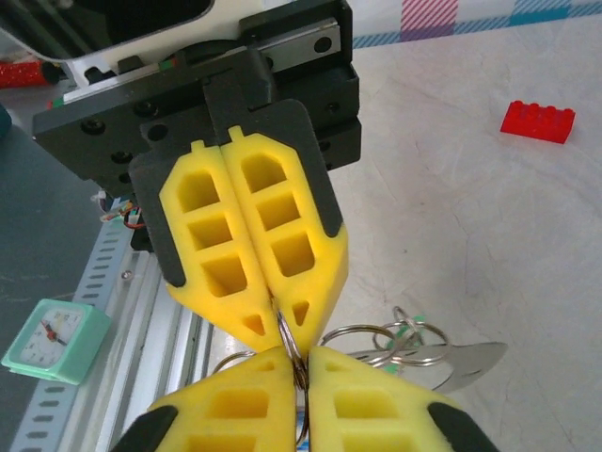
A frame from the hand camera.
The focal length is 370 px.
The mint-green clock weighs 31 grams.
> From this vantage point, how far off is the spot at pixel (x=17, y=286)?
382 mm.
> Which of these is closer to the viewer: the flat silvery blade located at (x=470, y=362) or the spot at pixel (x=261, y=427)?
The spot at pixel (x=261, y=427).
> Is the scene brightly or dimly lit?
The scene is fairly brightly lit, with soft, even light.
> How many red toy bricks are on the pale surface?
There is one red toy brick on the pale surface.
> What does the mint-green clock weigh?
31 grams
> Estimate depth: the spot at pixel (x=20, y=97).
632 mm.
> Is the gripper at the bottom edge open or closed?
Closed, or nearly so
